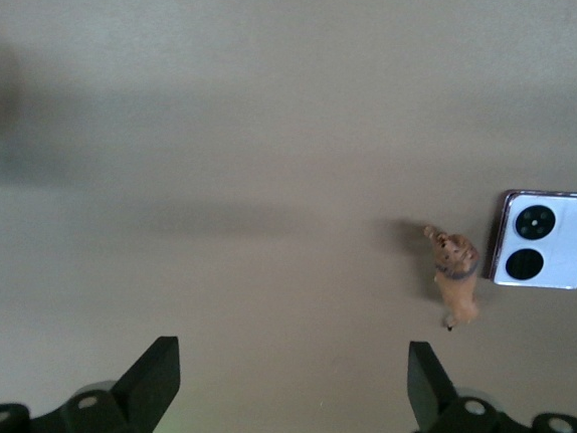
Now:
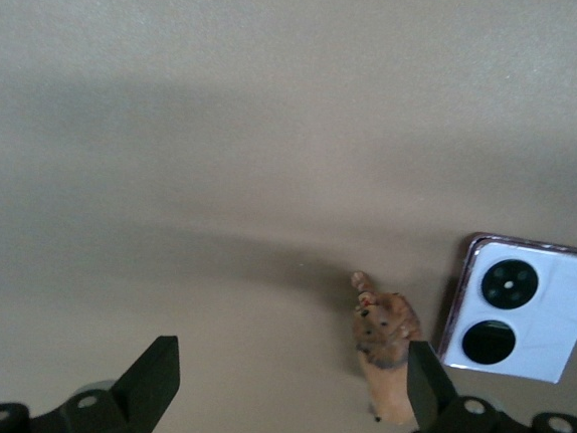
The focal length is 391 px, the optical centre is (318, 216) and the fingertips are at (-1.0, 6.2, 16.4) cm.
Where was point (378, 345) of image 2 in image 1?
[454, 264]
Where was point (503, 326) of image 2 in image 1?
[533, 251]
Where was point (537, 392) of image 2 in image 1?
[562, 297]
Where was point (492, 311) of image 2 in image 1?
[524, 242]
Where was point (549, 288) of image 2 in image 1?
[563, 222]
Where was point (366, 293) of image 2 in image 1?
[442, 234]
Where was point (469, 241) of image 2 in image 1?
[505, 196]
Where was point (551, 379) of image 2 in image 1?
[572, 286]
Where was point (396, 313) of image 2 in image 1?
[462, 245]
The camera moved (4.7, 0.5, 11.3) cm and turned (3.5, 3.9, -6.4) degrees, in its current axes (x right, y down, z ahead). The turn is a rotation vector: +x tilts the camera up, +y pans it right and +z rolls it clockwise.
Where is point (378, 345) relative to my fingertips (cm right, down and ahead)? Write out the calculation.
Same point in image 1: (454, 264)
Lens distortion: small
With the camera's turn undone = (454, 264) rotated by (-3.5, -3.9, 6.4) degrees = (419, 300)
Disparity in y = 300 - 345 = -45 px
Pixels from centre = 300 - 216 = 84 px
Depth = (focal length * move down - pixels from centre * move ahead) / disparity = (391 * 0.5 - 84 * 11.3) / (-45) = (195.5 - 949.2) / (-45) = -753.7 / (-45) = 16.7 cm
Right of the camera = (x - centre x) * depth / focal length = (378 - 318) * 16.7 / 391 = 2.6 cm
Down from the camera = (y - centre y) * depth / focal length = (345 - 216) * 16.7 / 391 = 5.5 cm
Offset = (right, down, depth) - fingertips = (2.6, 5.5, 16.7) - (-1.0, 6.2, 16.4) = (3.6, -0.7, 0.3) cm
Between the fingers? maybe
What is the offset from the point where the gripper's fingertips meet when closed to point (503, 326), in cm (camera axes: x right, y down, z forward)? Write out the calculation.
Same point in image 1: (533, 251)
Lens distortion: small
With the camera's turn undone = (533, 251) rotated by (-3.5, -3.9, 6.4) degrees = (495, 295)
Disparity in y = 295 - 326 = -31 px
Pixels from centre = 295 - 216 = 79 px
Depth = (focal length * move down - pixels from centre * move ahead) / disparity = (391 * 0.5 - 79 * 11.3) / (-31) = (195.5 - 892.7) / (-31) = -697.2 / (-31) = 22.5 cm
Right of the camera = (x - centre x) * depth / focal length = (503 - 318) * 22.5 / 391 = 10.6 cm
Down from the camera = (y - centre y) * depth / focal length = (326 - 216) * 22.5 / 391 = 6.3 cm
Offset = (right, down, depth) - fingertips = (10.6, 6.3, 22.5) - (-1.0, 6.2, 16.4) = (11.6, 0.1, 6.1) cm
Between the fingers? no
